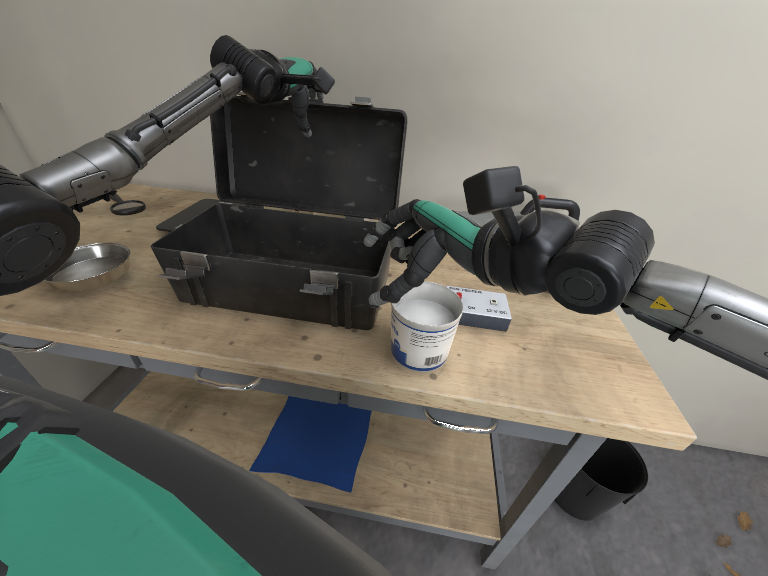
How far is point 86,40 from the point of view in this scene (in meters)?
0.884

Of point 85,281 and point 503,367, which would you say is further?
point 85,281

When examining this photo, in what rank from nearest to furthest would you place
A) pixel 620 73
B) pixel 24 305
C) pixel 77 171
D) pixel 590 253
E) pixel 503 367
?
pixel 590 253, pixel 77 171, pixel 503 367, pixel 24 305, pixel 620 73

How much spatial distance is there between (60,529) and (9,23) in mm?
1512

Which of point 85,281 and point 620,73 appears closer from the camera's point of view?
point 85,281

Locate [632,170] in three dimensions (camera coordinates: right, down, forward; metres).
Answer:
(0.654, -0.309, 0.853)

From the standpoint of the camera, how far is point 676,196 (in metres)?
0.872

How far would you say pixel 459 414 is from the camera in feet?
1.967

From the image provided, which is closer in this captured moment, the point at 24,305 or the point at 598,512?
the point at 24,305

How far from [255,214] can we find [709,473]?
194.8 cm

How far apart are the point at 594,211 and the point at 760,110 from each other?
370 mm

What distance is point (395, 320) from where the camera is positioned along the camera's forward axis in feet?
1.597

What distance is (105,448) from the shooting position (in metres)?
0.047

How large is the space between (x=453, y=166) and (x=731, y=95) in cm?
62.6

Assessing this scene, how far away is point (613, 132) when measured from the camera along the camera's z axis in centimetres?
81.2

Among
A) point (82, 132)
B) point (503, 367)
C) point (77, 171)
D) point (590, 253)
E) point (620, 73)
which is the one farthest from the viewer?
point (82, 132)

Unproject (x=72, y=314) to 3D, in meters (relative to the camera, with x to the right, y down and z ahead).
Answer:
(-0.560, 0.048, 0.583)

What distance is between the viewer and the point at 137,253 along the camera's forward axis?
2.488 ft

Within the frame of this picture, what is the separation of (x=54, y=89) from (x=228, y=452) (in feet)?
4.036

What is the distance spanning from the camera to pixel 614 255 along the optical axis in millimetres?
200

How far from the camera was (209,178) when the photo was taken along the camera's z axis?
106.2 cm

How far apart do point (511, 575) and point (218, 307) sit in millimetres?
1199

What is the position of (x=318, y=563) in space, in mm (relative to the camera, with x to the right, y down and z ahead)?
(-8, 33, 39)
